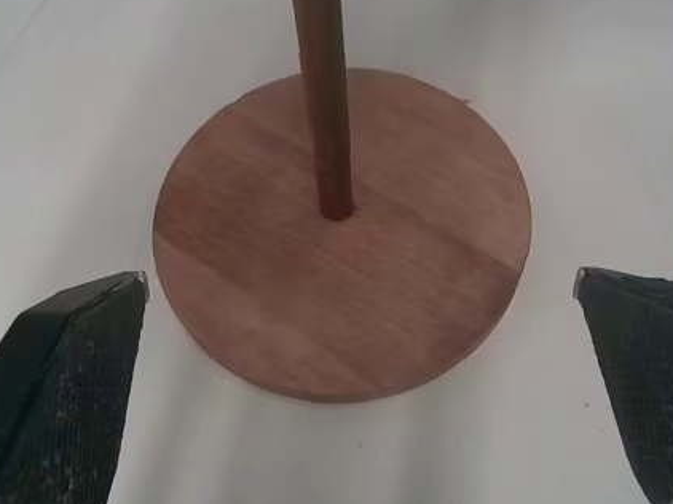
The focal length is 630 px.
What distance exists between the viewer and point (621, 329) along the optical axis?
0.302ft

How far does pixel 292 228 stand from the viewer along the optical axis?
0.783ft

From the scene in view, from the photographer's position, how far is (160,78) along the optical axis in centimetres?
30.1

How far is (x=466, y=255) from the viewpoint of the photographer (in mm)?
230

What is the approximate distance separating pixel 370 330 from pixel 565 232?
8.6 cm

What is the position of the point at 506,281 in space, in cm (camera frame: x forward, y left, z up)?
(22.5, -6.0, -1.0)

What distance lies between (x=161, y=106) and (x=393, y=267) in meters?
0.14

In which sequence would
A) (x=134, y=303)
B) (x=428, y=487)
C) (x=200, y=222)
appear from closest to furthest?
(x=134, y=303)
(x=428, y=487)
(x=200, y=222)

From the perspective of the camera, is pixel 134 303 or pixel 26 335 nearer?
pixel 26 335

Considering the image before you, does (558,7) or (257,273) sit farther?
(558,7)

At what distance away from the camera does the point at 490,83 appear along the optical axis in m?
0.28

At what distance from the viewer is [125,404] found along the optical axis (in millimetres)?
93

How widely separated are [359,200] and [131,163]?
0.362 ft

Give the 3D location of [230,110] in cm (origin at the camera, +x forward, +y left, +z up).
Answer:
(26.8, 4.6, 6.1)

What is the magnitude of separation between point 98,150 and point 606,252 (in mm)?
221

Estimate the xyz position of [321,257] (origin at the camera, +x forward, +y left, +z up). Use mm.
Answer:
(232, 6, -2)

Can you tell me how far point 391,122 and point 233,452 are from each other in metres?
0.14

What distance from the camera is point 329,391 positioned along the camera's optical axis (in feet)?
0.69

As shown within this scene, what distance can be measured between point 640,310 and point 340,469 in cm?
14.6

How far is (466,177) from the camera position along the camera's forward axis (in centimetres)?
24.6

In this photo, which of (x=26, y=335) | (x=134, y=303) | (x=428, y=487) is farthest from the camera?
(x=428, y=487)

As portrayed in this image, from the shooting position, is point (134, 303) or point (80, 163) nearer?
point (134, 303)

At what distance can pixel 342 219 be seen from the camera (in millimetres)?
238
